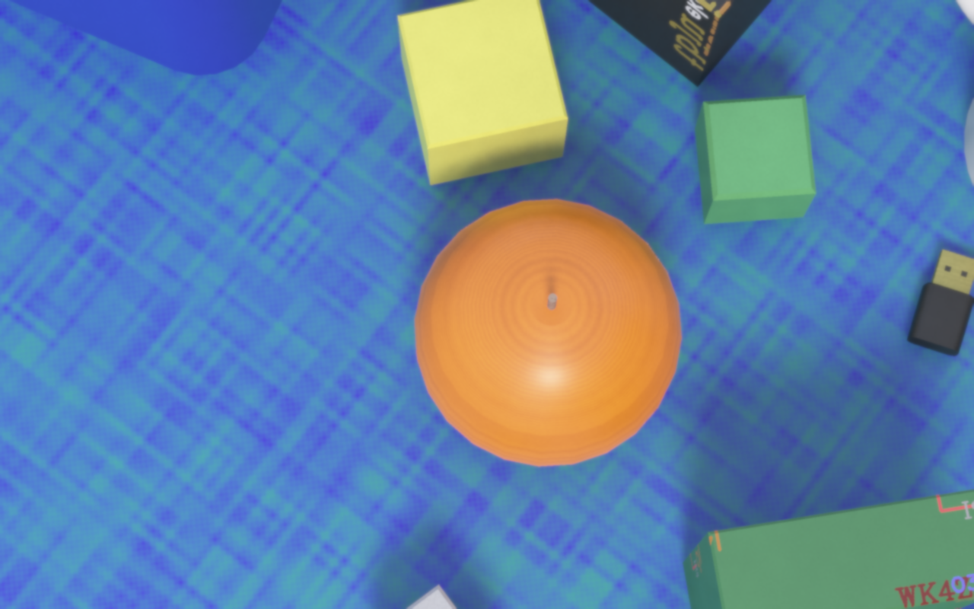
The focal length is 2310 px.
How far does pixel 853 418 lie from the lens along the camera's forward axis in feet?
2.351

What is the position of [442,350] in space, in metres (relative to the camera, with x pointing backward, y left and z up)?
(-0.661, 0.013, -0.013)

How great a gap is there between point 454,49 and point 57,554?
0.644 feet

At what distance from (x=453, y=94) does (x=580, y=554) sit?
146mm

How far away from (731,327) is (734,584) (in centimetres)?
12.0

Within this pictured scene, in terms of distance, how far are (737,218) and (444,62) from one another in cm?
10.7

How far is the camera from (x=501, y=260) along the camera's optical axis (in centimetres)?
65.6

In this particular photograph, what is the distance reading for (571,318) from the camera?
2.127 ft

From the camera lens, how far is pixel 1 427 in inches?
28.13

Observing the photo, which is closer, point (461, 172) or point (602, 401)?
point (602, 401)

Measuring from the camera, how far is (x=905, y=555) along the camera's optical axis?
0.627 metres

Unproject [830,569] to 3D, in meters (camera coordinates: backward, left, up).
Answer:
(-0.626, -0.093, -0.072)

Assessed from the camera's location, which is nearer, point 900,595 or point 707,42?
point 900,595

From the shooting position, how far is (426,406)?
71.6 cm

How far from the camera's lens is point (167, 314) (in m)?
0.722

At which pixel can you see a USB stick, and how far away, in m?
(944, 305), 0.715 m

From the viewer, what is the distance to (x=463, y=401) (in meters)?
0.661
